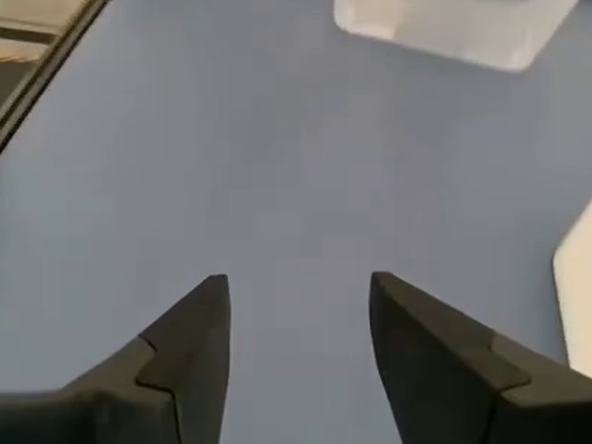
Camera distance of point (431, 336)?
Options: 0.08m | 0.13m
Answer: 0.08m
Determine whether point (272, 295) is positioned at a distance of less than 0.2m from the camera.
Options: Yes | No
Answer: No
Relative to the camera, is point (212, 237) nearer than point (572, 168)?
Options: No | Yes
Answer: Yes
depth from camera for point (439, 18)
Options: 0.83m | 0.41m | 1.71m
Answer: 0.41m
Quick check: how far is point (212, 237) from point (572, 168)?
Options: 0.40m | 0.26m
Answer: 0.26m
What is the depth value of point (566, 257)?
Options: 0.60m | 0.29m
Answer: 0.29m
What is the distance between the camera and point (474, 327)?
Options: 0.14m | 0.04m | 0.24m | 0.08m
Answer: 0.08m
